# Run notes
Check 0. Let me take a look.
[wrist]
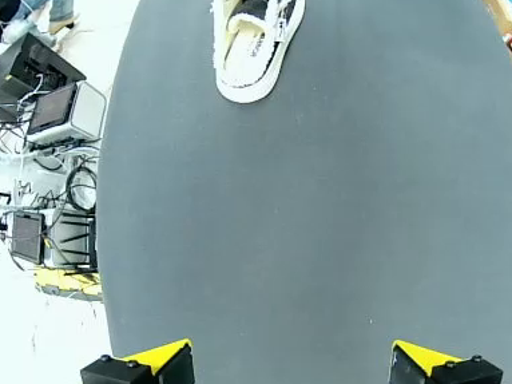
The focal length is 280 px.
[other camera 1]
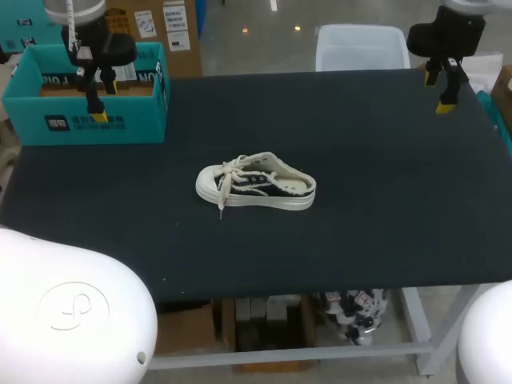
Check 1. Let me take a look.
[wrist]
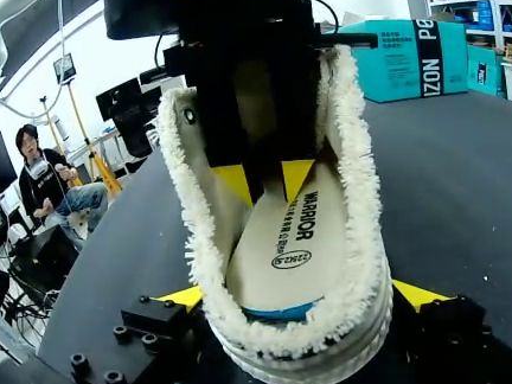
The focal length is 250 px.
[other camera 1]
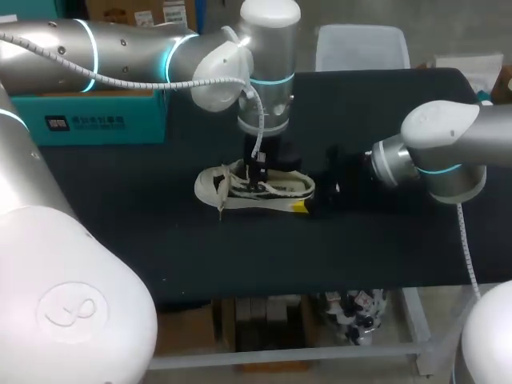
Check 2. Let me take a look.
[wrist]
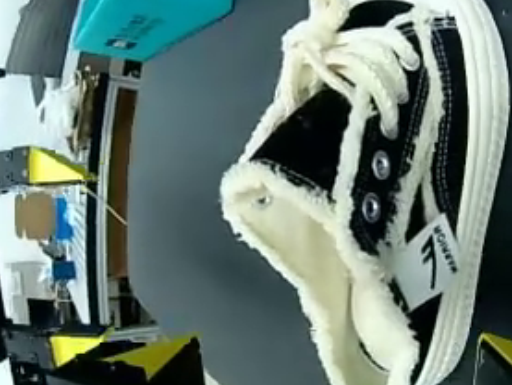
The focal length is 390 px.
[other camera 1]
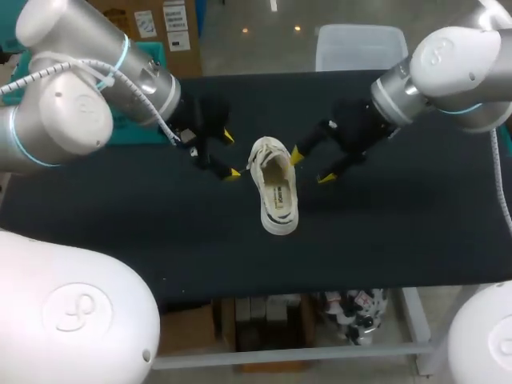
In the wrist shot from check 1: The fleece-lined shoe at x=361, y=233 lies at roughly 7 centimeters from the camera.
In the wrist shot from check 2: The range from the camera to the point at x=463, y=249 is 16 centimeters.
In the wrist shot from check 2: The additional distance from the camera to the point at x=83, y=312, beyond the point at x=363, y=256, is 126 centimeters.
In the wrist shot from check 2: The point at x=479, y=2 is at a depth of 16 centimeters.
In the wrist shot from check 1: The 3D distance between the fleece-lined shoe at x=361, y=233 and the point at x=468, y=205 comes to 12 centimeters.
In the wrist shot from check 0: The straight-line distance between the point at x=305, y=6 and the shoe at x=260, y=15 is 12 centimeters.
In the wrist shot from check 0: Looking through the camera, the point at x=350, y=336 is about 29 centimeters away.
